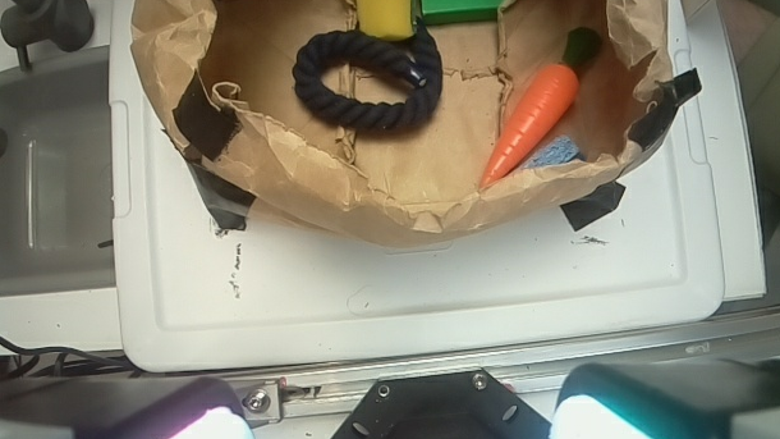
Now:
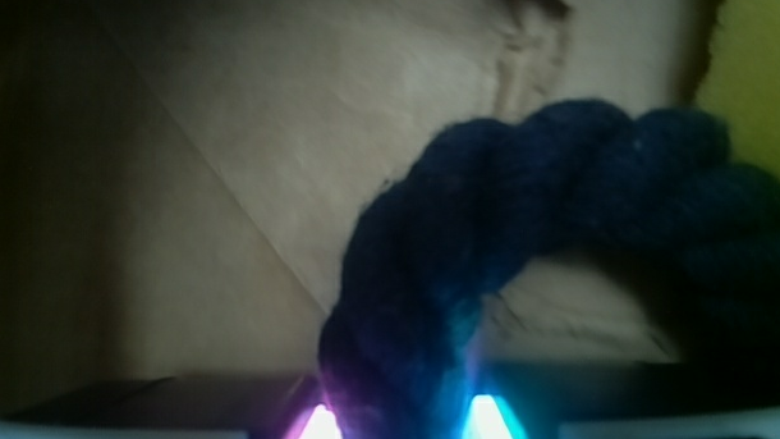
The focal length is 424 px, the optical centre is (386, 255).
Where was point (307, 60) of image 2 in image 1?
[305, 26]
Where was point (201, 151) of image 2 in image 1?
[282, 50]
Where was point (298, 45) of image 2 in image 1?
[303, 23]
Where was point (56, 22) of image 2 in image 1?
[234, 23]
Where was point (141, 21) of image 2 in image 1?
[261, 21]
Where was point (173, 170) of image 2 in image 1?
[275, 55]
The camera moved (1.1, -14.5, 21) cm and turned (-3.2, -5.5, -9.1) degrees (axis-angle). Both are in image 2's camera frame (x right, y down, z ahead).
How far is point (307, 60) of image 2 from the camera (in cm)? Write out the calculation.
Same point in image 1: (305, 26)
Lens distortion: small
With the camera's turn undone = (305, 26) rotated by (3.2, 5.5, 9.1) degrees = (384, -10)
Disparity in x = 384 - 307 = 77 px
Pixels from centre = 384 - 386 = -2 px
Depth = (focal length * move right - pixels from centre * move ahead) / disparity = (424 * 1.1 - (-2) * 21) / 77 = (466.4 - (-42)) / 77 = 508.4 / 77 = 6.6 cm
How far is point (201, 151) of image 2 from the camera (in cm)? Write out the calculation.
Same point in image 1: (282, 50)
Lens distortion: small
With the camera's turn undone = (282, 50) rotated by (3.2, 5.5, 9.1) degrees = (358, 12)
Disparity in x = 358 - 201 = 157 px
Pixels from centre = 358 - 386 = -28 px
Depth = (focal length * move right - pixels from centre * move ahead) / disparity = (424 * 1.1 - (-28) * 21) / 157 = (466.4 - (-588)) / 157 = 1054.4 / 157 = 6.7 cm
